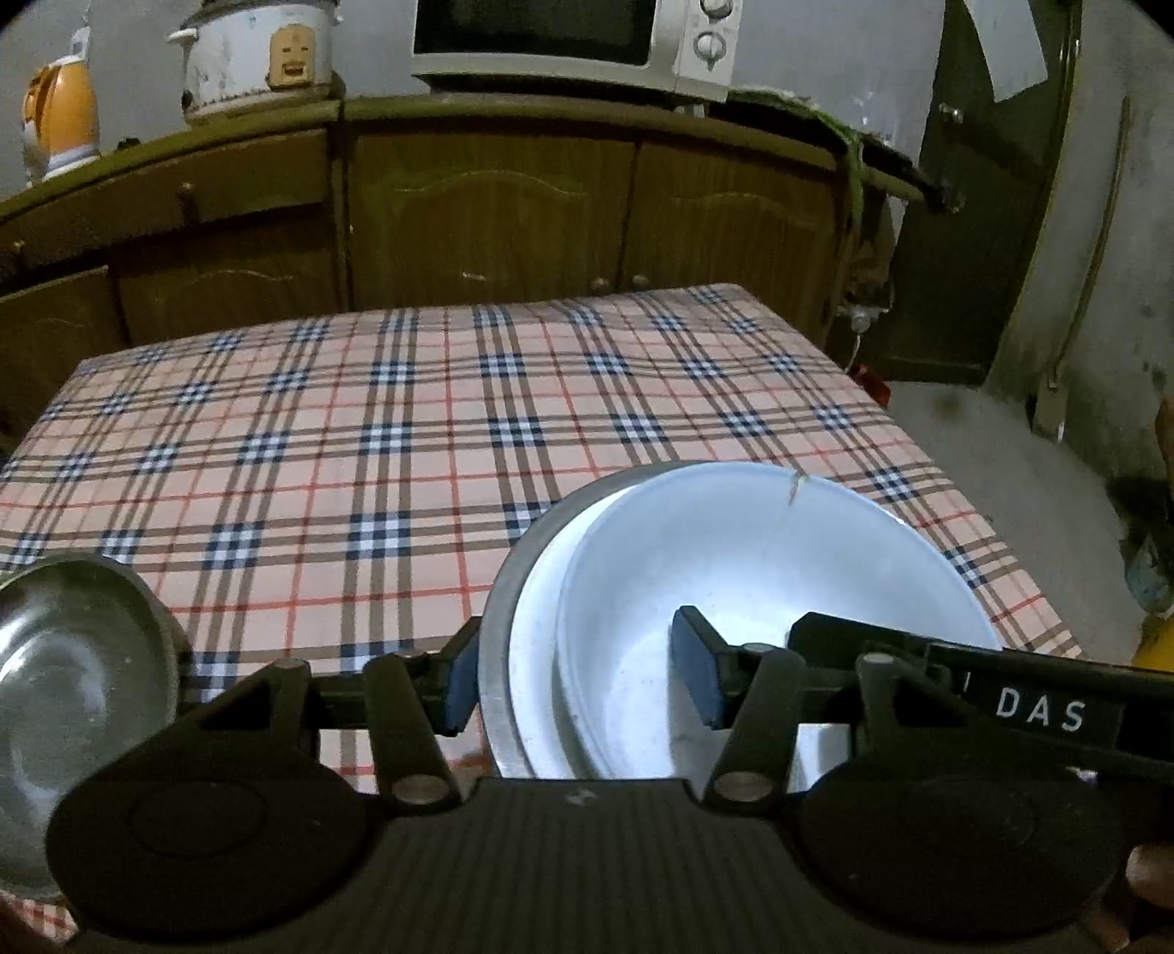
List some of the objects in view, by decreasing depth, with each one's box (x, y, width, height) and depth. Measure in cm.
- dark green door: [862, 0, 218, 384], 145.2 cm
- brown wooden cabinet: [623, 143, 220, 199], 71.8 cm
- brown wooden cabinet: [349, 128, 286, 180], 62.9 cm
- brown wooden cabinet: [113, 208, 231, 137], 61.7 cm
- stainless steel bowl: [478, 462, 215, 316], 9.7 cm

